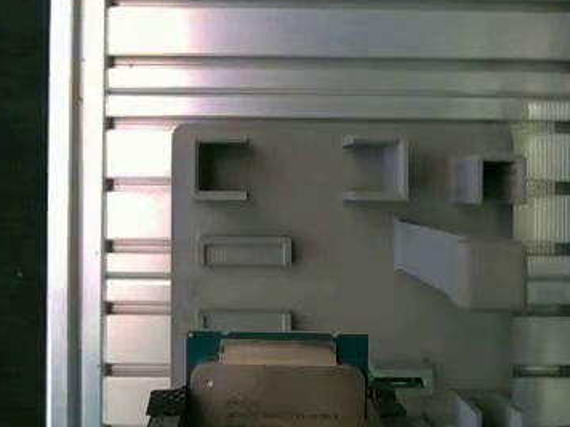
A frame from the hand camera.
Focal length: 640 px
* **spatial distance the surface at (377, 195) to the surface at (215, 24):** 151 mm.
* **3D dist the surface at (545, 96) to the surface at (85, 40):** 302 mm.
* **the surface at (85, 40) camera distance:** 399 mm.
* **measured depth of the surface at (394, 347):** 416 mm.
